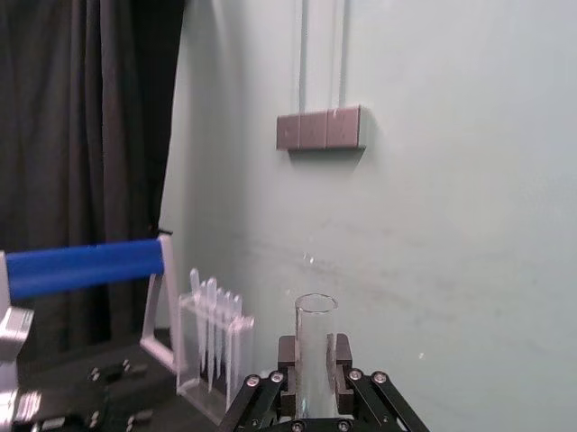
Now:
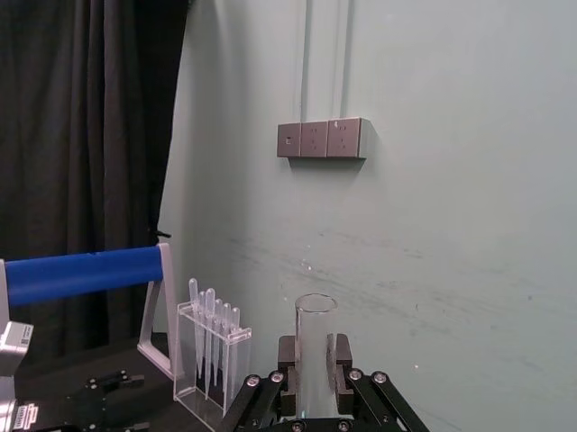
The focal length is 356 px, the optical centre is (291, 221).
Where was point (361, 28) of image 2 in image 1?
out of view
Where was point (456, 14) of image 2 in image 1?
out of view
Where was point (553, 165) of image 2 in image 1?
out of view
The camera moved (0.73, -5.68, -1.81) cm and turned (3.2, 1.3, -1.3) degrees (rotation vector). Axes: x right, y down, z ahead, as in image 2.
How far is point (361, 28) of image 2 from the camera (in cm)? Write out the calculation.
In image 1: out of view, so can't triangulate
Estimated depth ≈ 79.4 cm
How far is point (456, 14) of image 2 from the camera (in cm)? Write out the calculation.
In image 1: out of view, so can't triangulate
Estimated depth ≈ 65.0 cm
